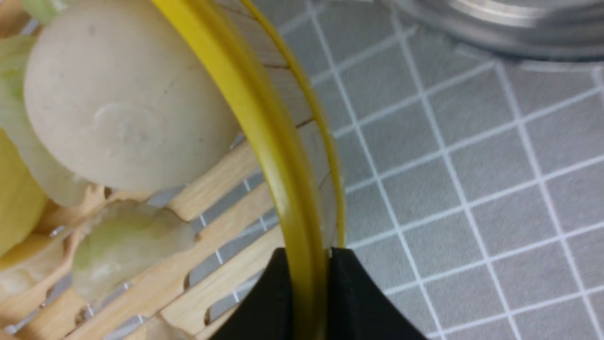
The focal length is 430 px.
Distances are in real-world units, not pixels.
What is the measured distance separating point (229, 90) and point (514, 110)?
0.236 meters

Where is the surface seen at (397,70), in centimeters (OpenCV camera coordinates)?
(6.3, -7.1, 28.6)

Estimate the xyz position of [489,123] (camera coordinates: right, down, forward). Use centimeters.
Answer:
(11.9, -3.3, 27.5)

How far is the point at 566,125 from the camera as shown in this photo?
0.262 m

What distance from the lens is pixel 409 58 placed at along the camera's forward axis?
28.3cm

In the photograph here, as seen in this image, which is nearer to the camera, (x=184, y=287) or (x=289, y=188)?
(x=289, y=188)

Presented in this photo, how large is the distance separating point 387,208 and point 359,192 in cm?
2.2

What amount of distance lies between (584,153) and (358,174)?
0.140m

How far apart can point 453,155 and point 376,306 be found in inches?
8.66

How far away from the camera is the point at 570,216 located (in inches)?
10.63

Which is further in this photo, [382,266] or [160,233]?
[382,266]

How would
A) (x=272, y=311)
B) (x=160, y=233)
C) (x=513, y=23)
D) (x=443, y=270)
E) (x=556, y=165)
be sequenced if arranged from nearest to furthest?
(x=272, y=311) → (x=160, y=233) → (x=513, y=23) → (x=556, y=165) → (x=443, y=270)

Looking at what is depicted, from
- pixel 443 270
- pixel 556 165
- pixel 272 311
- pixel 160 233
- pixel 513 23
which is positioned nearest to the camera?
pixel 272 311

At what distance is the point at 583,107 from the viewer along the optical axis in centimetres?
25.8

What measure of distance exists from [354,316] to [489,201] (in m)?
0.231

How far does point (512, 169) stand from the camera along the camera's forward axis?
27.5 centimetres

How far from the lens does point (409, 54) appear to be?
28.2cm

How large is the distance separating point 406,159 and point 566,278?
0.127m

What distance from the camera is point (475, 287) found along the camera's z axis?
0.964ft

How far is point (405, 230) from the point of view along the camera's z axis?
30.2cm

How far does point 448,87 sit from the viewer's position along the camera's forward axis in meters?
0.279

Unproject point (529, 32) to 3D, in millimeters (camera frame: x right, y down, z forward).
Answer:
(126, -80, 240)

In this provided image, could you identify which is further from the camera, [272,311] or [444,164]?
[444,164]
